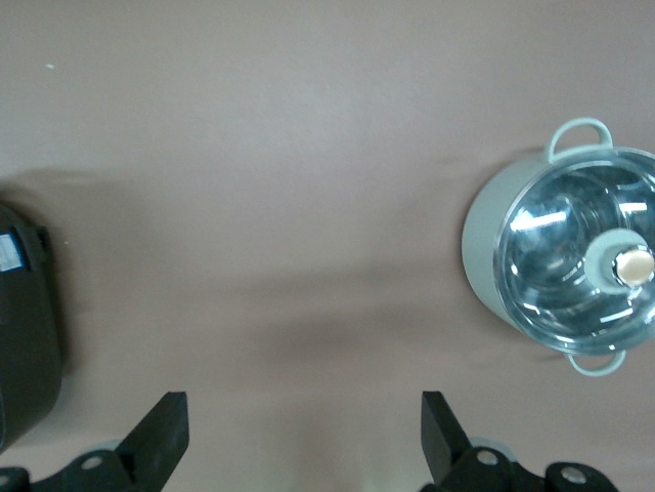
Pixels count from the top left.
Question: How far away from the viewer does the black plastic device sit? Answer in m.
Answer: Around 0.516 m.

